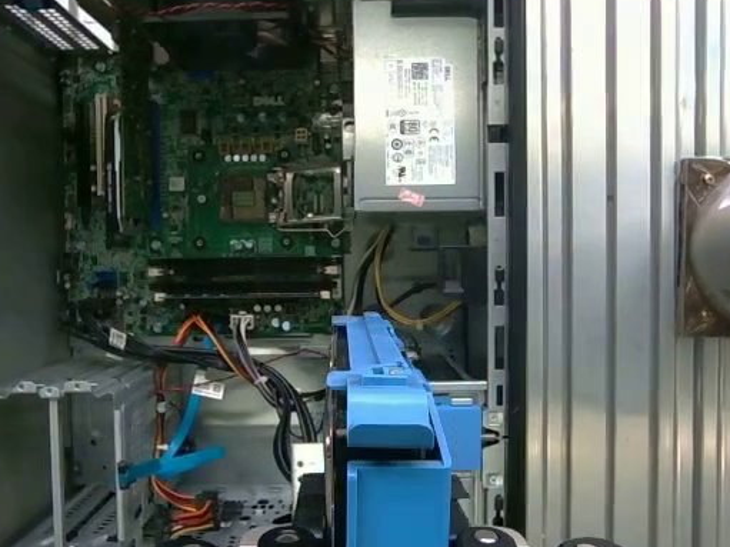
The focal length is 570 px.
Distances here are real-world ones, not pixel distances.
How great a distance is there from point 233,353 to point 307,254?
0.346 feet

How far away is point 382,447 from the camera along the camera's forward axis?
4.36 inches

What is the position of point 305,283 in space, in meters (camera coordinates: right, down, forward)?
(-0.051, 0.009, 0.480)

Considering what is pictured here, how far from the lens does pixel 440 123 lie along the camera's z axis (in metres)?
0.350

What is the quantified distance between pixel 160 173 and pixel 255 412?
0.227 m

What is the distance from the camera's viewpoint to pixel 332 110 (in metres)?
0.487

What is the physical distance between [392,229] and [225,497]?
0.277 m

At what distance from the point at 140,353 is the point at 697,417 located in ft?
1.611

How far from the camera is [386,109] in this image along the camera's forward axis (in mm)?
349

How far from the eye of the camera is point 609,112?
515 millimetres

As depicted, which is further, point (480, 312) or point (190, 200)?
point (190, 200)

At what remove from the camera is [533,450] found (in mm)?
522

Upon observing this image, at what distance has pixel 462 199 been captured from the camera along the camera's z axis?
351mm

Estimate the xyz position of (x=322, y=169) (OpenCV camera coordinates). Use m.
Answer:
(-0.036, -0.087, 0.473)

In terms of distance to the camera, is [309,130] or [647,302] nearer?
[309,130]

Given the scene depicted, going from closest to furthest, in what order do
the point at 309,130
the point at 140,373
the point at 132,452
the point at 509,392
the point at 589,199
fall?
the point at 509,392, the point at 132,452, the point at 140,373, the point at 309,130, the point at 589,199

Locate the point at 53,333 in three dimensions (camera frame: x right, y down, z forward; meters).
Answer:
(-0.262, 0.050, 0.462)

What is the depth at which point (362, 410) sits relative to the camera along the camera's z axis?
110mm

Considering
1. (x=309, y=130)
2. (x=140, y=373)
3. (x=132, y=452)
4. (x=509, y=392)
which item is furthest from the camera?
(x=309, y=130)

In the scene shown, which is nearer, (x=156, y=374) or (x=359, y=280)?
(x=156, y=374)

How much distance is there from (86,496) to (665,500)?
51.5cm

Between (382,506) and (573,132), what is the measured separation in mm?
477

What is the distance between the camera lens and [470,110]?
349 mm
